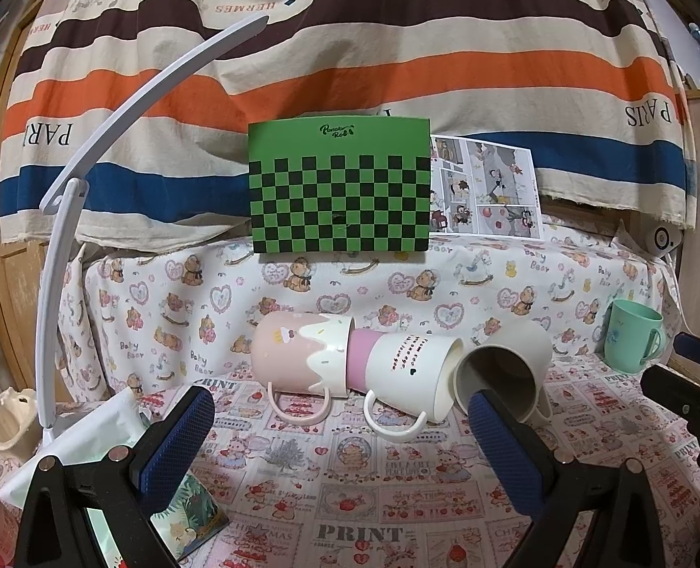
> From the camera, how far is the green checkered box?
About 27.0 centimeters.
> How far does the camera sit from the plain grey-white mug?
That's 27.9 centimeters.
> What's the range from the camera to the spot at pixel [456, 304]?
Approximately 32.7 centimeters.
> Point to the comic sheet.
[487, 190]
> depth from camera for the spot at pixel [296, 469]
I'd say 19.5 centimeters.
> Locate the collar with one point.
This photo doesn't show any collar.
